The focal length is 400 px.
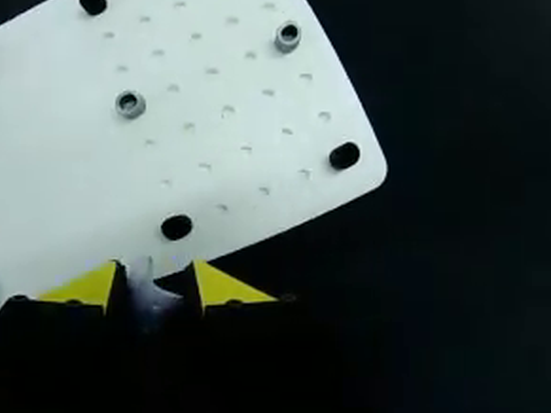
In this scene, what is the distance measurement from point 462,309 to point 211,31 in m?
0.20

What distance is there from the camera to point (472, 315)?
0.20 metres

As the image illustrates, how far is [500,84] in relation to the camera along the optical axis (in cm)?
19.8

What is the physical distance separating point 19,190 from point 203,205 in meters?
0.09

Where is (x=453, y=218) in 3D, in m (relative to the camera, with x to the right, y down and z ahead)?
(0.094, 0.010, 0.196)

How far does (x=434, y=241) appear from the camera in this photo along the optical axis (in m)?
0.20

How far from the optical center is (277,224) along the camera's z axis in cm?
18.4

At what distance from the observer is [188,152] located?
0.587 ft

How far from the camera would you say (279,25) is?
0.18 m

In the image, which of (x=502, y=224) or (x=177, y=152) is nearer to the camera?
(x=177, y=152)

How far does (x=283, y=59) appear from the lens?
18.1 centimetres

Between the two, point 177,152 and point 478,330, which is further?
point 478,330

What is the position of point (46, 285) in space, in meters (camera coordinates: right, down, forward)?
(-0.110, 0.044, 0.174)

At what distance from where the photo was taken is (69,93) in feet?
0.57

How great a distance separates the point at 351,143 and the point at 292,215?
41 millimetres

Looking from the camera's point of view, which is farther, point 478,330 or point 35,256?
point 478,330

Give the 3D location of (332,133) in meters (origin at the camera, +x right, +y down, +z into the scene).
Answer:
(0.027, -0.033, 0.184)

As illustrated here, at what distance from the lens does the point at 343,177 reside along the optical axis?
186 mm

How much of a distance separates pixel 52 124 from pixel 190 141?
7.1 cm

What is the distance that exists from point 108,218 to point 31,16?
0.398 feet

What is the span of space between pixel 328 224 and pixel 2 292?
0.17m
